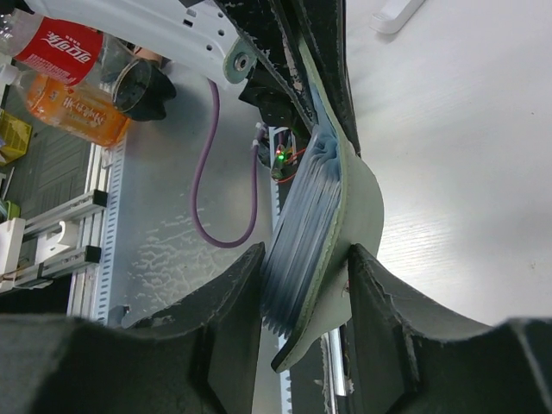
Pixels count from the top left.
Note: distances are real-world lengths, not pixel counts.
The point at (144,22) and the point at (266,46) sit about 26 cm from each other.
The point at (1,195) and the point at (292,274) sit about 376 cm from each other.
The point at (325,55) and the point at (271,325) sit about 9 cm from each other.
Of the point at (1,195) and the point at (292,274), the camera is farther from the point at (1,195).
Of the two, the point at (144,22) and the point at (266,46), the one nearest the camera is the point at (266,46).
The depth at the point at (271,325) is 13 cm.
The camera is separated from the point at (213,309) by 8 cm.
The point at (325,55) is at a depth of 13 cm.
